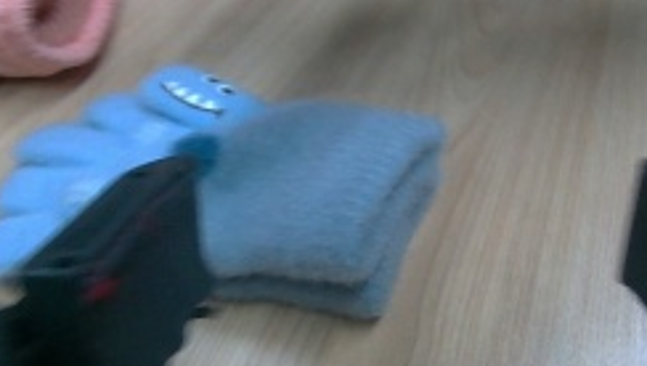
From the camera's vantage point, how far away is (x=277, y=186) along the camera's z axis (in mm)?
150

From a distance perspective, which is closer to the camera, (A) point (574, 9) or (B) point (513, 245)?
(B) point (513, 245)

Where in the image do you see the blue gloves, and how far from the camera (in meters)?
(303, 194), 0.145 meters

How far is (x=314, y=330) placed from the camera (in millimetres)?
154

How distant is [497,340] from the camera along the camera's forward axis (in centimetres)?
14.6

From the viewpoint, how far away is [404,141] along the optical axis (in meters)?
0.153

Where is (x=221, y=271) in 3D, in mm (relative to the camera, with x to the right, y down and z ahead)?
(-27, 24, 156)

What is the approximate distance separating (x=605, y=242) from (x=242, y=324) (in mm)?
106

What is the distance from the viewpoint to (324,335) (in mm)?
152

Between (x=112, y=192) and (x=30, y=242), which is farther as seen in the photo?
(x=30, y=242)

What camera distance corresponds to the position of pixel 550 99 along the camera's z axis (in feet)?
0.677

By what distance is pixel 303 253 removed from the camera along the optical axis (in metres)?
0.140

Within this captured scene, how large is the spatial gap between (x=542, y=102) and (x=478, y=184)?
4.9 centimetres

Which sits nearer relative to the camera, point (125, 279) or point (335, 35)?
point (125, 279)

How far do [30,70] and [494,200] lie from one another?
18.0cm

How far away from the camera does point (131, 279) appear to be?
0.074 metres

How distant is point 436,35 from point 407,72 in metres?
0.029

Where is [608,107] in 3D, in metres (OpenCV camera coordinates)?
(0.103, -0.027, 0.200)
